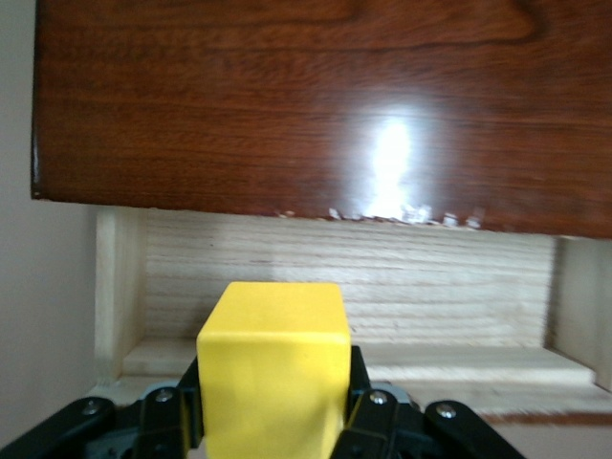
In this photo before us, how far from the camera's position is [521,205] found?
0.176 meters

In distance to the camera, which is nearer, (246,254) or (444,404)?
(444,404)

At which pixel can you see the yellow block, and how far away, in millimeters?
(273, 369), 118 millimeters

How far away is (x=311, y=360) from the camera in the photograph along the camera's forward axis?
0.117 metres

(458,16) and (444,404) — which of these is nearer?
(444,404)

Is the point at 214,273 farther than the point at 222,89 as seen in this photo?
Yes

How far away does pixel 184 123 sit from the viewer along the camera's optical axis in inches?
6.39

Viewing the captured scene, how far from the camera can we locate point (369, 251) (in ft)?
0.853

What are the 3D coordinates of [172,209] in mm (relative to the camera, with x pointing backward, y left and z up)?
(-164, 60, 9)

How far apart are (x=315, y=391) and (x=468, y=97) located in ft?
0.476

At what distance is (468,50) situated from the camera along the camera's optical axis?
0.170 metres

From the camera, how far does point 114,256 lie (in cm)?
20.0

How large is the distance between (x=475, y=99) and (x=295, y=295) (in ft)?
0.403

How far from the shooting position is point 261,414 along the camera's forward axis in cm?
12.2

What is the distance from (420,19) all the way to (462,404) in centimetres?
15.9

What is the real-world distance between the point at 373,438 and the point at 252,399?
0.046 metres

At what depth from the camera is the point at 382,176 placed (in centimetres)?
17.0

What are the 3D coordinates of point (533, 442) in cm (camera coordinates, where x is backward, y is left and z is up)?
(-22.3, -13.7, -12.9)
